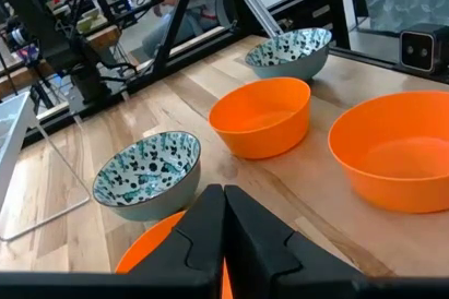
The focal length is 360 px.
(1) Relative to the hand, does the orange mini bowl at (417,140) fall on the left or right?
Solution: Easy: right.
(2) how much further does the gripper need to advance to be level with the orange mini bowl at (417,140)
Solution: Roughly 21.2 cm ahead of the tips.
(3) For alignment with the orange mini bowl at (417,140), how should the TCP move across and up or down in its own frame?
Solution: The gripper should go 19.5 cm to the right and 5.4 cm down.
